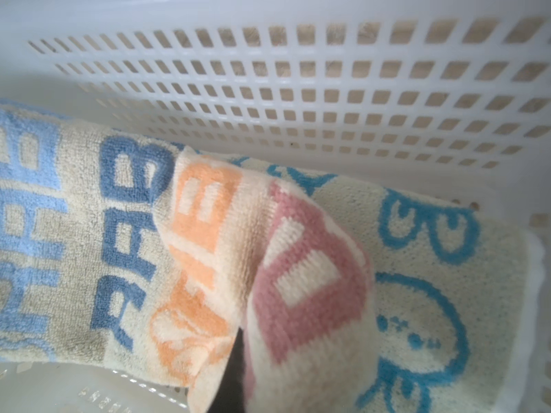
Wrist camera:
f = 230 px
camera distance: pixel [108, 276] less than pixel [509, 64]? True or false? Answer: False
What distance is the orange-lettered towel at pixel [213, 229] from the camera at? No need to be exact. Answer: Approx. 0.09 m
I'm wondering how far pixel [108, 276] is from the orange-lettered towel at pixel [213, 229]. No need to be exact. Answer: Approx. 0.07 m
